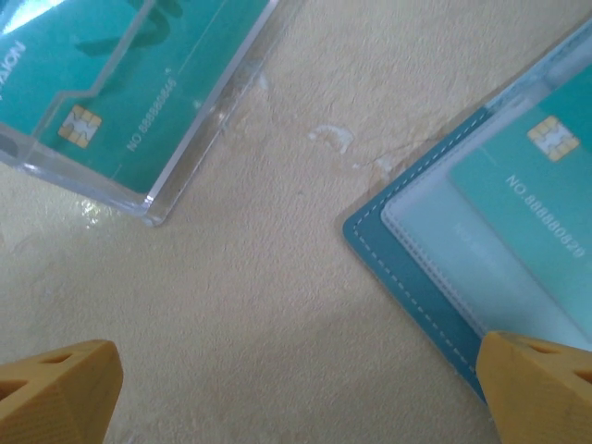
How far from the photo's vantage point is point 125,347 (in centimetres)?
13.0

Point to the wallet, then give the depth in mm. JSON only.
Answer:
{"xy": [398, 264], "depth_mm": 110}

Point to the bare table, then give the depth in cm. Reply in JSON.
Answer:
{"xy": [260, 278], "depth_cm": 12.3}

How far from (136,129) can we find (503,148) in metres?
0.113

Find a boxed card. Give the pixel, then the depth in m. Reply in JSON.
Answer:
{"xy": [130, 65], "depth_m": 0.111}

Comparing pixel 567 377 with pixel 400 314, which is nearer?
pixel 567 377

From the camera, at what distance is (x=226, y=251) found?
4.99 inches

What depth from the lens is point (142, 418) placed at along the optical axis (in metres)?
0.125

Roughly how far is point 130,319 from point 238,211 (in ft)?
0.185

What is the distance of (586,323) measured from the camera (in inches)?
3.72

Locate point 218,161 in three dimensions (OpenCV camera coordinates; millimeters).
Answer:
(-27, -21, 132)

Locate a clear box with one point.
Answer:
[199, 129]

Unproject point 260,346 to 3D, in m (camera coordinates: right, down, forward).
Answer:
(-0.011, 0.042, 0.119)

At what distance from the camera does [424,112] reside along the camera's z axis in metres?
0.118

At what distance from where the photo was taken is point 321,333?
116 mm

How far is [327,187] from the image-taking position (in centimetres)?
12.2

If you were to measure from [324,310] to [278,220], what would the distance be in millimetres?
33

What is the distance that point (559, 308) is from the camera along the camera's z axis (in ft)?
0.316

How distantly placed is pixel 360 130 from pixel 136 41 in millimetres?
76

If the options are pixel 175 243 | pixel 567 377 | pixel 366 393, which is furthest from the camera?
pixel 175 243

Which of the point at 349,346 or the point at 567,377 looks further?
the point at 349,346
